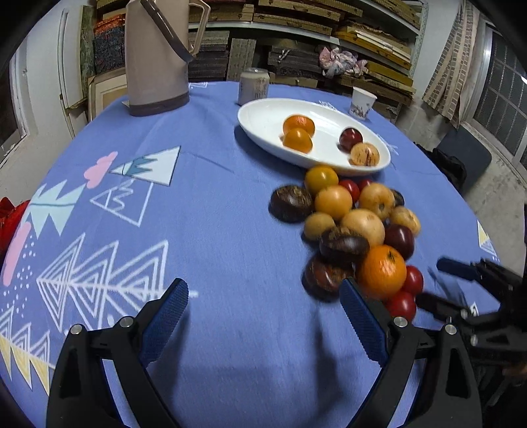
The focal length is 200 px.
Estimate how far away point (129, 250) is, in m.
0.153
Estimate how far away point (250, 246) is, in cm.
17.5
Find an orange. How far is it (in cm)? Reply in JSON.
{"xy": [383, 268], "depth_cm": 13.3}
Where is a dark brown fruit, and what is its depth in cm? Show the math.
Position in the image: (291, 202)
Edges: (269, 203), (313, 203)
Size in the image = 313 - 269 = 44 px
True size ≈ 4.2 cm
Distance from the camera = focal length · true size / size in the image = 200 · 4.2 / 44 = 19.1 cm
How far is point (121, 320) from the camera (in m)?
0.064
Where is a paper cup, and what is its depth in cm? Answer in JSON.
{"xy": [363, 100], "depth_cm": 42.8}
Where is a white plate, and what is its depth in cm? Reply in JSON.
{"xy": [260, 118], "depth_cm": 32.5}
